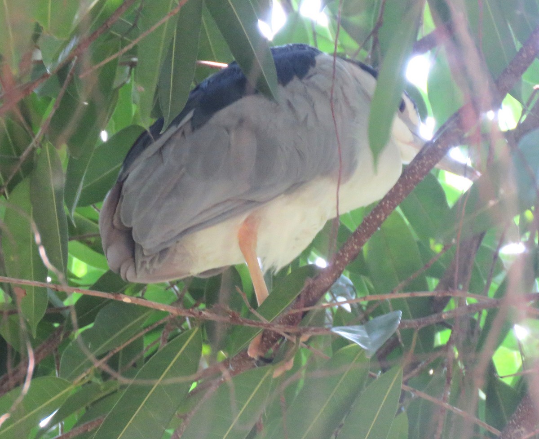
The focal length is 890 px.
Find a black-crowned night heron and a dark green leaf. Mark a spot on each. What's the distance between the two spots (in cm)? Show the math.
Black-crowned night heron: pixel (250, 171), depth ≈ 98.2 cm
Dark green leaf: pixel (50, 207), depth ≈ 95.3 cm
Difference across the image ≈ 21.6 cm
Depth difference = 98.2 - 95.3 = 2.9 cm
Distance = √(difference across the image² + depth difference²) = √(21.6² + 2.9²) = 21.8 cm
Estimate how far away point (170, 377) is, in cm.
89.6
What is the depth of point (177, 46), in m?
0.92
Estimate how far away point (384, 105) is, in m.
0.69
